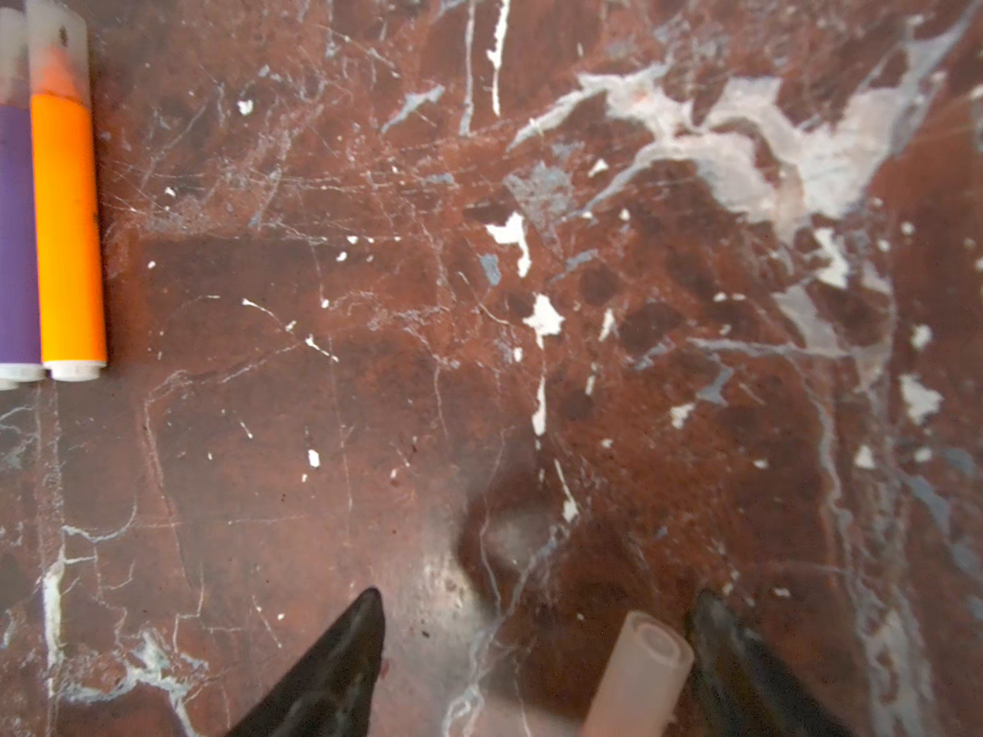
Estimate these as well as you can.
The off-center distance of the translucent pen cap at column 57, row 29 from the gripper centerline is 17.6 centimetres to the left.
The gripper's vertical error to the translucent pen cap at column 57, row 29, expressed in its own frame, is 12.6 centimetres up.
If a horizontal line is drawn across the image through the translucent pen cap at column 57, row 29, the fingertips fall below it.
